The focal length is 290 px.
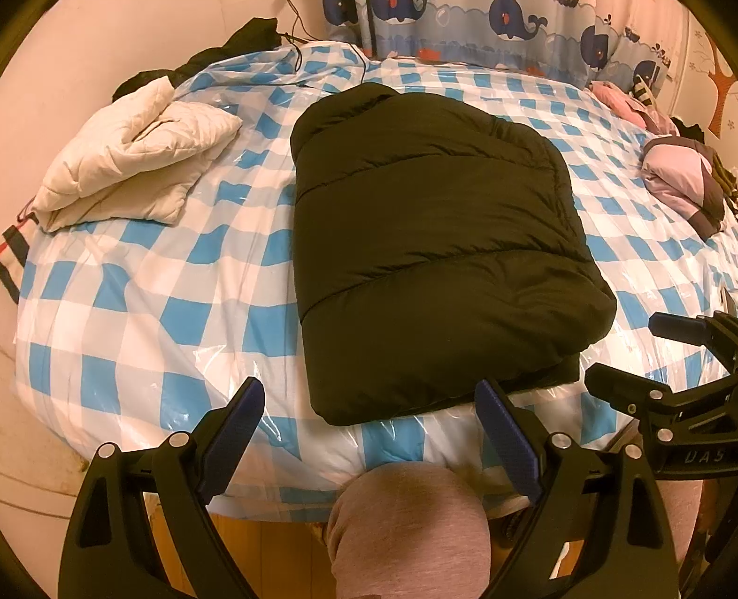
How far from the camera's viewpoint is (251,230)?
351 mm

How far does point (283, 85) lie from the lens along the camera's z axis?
53.9 cm

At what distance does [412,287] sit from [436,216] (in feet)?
0.171

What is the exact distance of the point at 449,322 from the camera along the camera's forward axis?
5.86 inches

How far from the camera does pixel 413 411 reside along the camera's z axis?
0.225m

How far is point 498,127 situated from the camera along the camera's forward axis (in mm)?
253

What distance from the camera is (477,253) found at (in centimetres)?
16.3

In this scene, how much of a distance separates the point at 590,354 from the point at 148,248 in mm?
535

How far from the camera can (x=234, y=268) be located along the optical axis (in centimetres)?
30.4

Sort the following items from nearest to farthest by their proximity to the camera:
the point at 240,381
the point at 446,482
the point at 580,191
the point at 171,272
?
the point at 446,482 → the point at 240,381 → the point at 171,272 → the point at 580,191

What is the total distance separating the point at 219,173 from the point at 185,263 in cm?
20.1

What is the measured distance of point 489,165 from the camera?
0.667 ft

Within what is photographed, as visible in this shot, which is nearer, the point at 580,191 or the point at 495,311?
the point at 495,311

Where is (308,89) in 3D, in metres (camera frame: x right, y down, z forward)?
(-0.146, -0.513, 0.560)

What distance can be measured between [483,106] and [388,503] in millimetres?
837

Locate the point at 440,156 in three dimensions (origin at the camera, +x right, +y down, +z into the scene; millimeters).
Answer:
(57, -115, 208)

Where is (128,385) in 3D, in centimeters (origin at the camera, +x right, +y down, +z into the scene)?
(-23.6, 8.4, 20.2)

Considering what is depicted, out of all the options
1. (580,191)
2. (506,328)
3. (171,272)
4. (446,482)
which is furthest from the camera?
(580,191)

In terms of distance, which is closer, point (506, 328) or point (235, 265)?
point (506, 328)

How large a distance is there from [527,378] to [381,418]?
14.9 cm

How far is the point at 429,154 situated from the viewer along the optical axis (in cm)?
21.2

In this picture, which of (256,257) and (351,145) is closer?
(351,145)

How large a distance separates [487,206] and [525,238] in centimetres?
3.4
